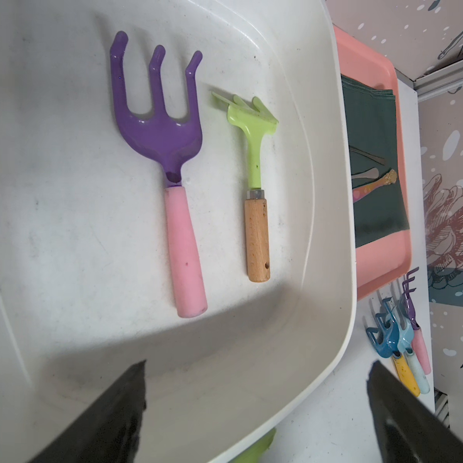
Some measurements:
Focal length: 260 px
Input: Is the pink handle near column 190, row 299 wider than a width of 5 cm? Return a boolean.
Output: False
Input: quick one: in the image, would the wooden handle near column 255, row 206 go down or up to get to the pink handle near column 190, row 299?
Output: Down.
